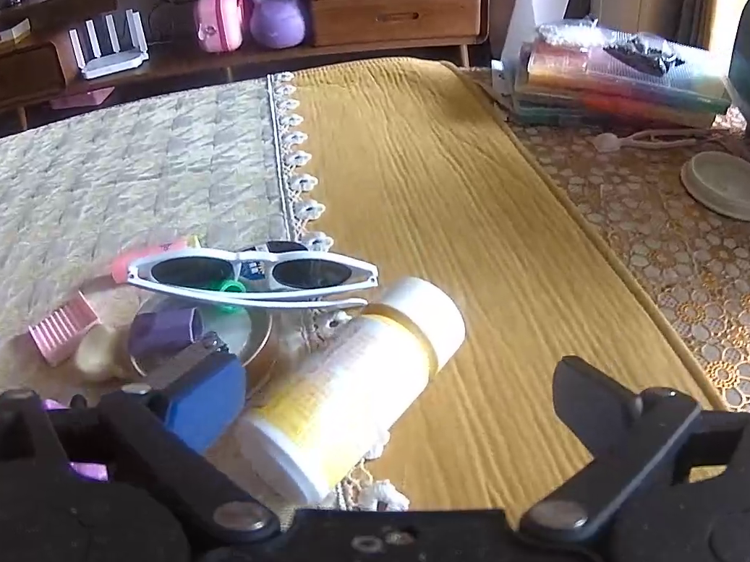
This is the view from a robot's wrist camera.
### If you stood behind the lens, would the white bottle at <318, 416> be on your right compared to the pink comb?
Yes

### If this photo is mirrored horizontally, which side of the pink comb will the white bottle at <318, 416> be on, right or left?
Left

